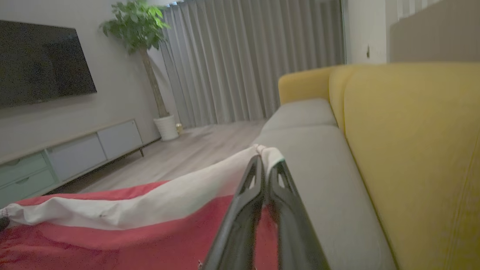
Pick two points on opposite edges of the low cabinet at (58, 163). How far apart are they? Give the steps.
Actual span ≈ 35.1 cm
Edge pixels: (52, 144), (65, 182)
Span in the image = √((65 − 52)² + (182 − 144)²) = 40 px
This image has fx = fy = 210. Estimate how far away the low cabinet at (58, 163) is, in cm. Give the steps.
Depth = focal length × actual span / span in the image = 210 × 35.1 / 40 = 184.3 cm
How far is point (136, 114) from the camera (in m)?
3.105
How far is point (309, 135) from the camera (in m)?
1.196
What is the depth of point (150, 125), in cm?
334.4
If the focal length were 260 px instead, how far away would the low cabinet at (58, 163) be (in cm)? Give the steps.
Depth = focal length × actual span / span in the image = 260 × 35.1 / 40 = 228.2 cm
